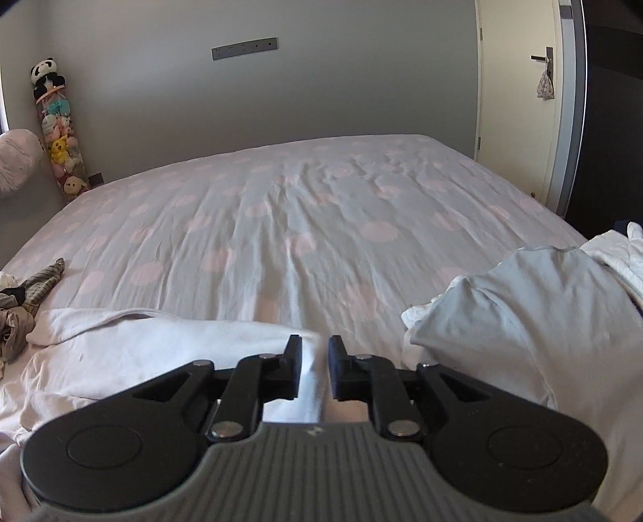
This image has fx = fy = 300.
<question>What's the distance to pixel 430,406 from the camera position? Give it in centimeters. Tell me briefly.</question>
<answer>Seen from the camera, pixel 430,406 lies at a depth of 7.0 centimeters.</answer>
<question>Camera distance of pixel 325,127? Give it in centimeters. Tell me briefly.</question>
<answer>The camera sees pixel 325,127 at a depth of 185.0 centimeters.</answer>
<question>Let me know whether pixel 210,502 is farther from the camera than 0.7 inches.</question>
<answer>Yes.</answer>
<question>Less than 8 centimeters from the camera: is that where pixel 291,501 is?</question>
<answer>Yes.</answer>
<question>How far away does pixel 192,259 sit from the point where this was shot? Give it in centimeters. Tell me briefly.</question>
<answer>The distance between the lens and pixel 192,259 is 52.2 centimeters.</answer>
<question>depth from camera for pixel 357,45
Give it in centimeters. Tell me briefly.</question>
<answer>From the lens, pixel 357,45 is about 153.7 centimeters away.</answer>
